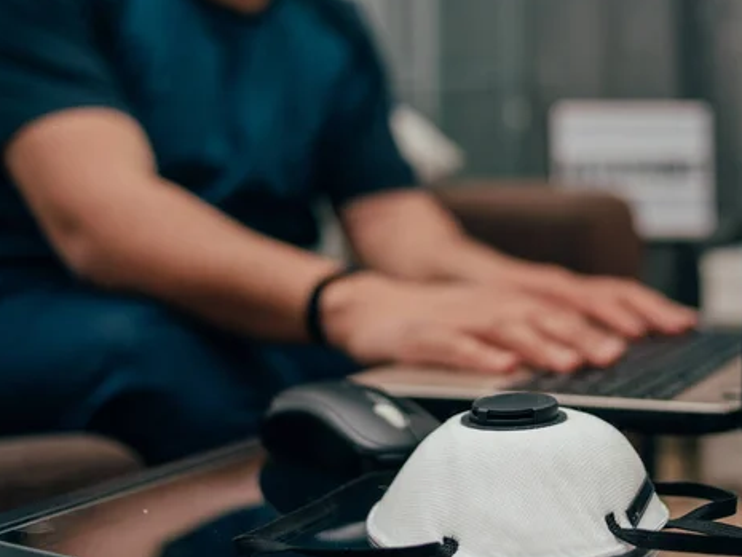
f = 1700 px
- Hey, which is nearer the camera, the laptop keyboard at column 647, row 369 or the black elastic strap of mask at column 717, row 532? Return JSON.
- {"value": "black elastic strap of mask"}
